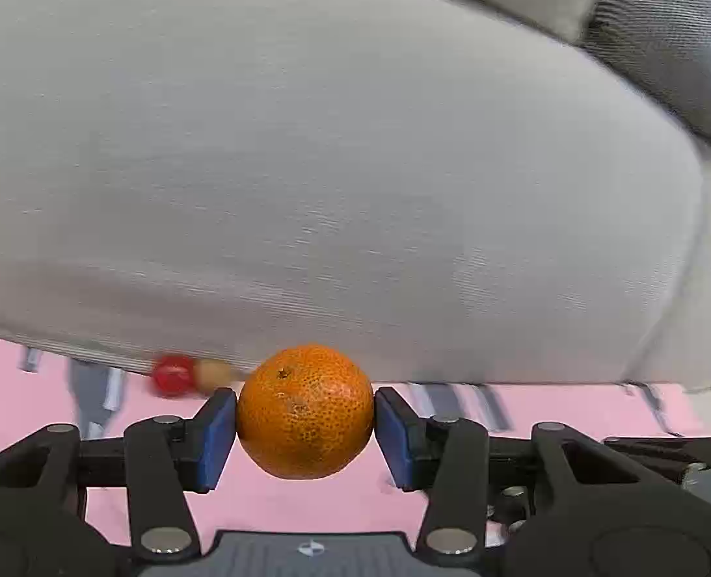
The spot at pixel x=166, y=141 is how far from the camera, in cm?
26.9 centimeters.
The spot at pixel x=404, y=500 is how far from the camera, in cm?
29.9 centimeters.
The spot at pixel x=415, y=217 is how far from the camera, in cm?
33.5 centimeters.
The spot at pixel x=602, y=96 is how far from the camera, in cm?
36.2 centimeters.
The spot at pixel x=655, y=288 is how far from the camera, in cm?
45.0 centimeters.
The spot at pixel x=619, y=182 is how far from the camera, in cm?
38.3 centimeters.
